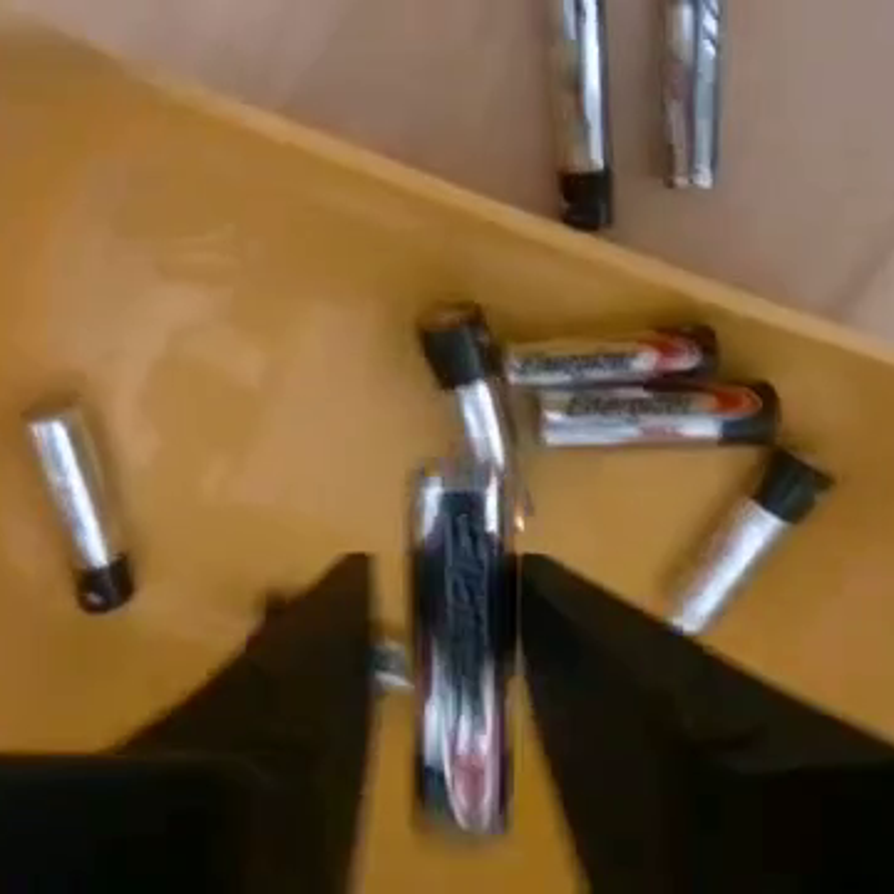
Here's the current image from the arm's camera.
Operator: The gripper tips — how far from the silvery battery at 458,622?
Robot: roughly 0.9 cm
